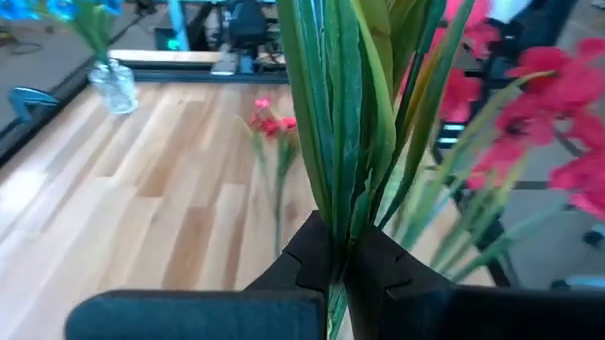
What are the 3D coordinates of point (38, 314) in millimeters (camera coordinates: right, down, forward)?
(-289, 158, 353)

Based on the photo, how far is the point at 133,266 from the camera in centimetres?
40.1

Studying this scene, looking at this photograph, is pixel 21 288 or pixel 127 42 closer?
pixel 21 288

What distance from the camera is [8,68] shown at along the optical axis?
8.819 ft

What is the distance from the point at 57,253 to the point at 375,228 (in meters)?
0.472

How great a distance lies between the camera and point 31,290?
37.4cm

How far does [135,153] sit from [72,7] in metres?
0.234

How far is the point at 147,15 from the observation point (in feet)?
12.262

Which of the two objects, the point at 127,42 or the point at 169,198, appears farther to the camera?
the point at 127,42

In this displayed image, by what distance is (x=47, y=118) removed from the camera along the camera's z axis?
0.631 metres

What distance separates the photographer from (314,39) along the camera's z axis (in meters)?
0.082

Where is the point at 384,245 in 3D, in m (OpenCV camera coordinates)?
(0.020, 0.018, 0.078)

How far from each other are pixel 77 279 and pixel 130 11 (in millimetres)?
4344

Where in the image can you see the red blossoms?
(574, 89)

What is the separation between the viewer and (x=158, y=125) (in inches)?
24.96

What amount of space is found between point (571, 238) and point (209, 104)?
5.822 ft

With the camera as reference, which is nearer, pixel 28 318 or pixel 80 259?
pixel 28 318

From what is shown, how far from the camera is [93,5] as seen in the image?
49.6 centimetres
